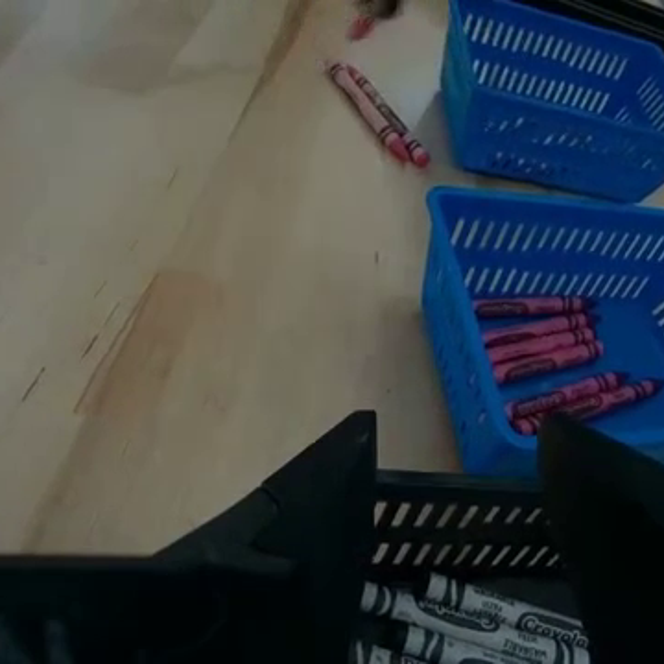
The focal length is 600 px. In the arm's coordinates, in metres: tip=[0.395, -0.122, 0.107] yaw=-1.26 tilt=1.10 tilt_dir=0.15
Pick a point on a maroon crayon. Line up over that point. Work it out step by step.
Maroon crayon: at (497, 307)
Where the gripper would land: (337, 617)
Error right in the picture: about 0.060 m
Error up in the picture: about 0.137 m
Picture right, in the arm's axes = (cos(yaw), sin(yaw)) = (cos(-1.26), sin(-1.26)) = (0.306, -0.952)
Picture up, in the arm's axes = (-sin(yaw), cos(yaw)) = (0.952, 0.306)
Move = error right * picture right + error up * picture up = 0.060 * (0.306, -0.952) + 0.137 * (0.952, 0.306) = (0.149, -0.015) m
New position = tip + move = (0.395, -0.122) + (0.149, -0.015) = (0.544, -0.137) m
Length of the move = sqrt(0.149^2 + (-0.015)^2) = 0.150 m
Lined up before the move (within 0.02 m)? 0.150 >= 0.02, so no
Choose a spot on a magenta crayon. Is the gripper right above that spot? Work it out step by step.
Magenta crayon: at (607, 380)
Where the gripper would land: (337, 617)
Error right in the picture: about 0.112 m
Error up in the picture: about 0.107 m
Picture right, in the arm's axes = (cos(yaw), sin(yaw)) = (cos(-1.26), sin(-1.26)) = (0.306, -0.952)
Picture up, in the arm's axes = (-sin(yaw), cos(yaw)) = (0.952, 0.306)
Move = error right * picture right + error up * picture up = 0.112 * (0.306, -0.952) + 0.107 * (0.952, 0.306) = (0.136, -0.074) m
New position = tip + move = (0.395, -0.122) + (0.136, -0.074) = (0.531, -0.196) m
Length of the move = sqrt(0.136^2 + (-0.074)^2) = 0.155 m
Lined up (within 0.02 m)? 0.155 >= 0.02, so no
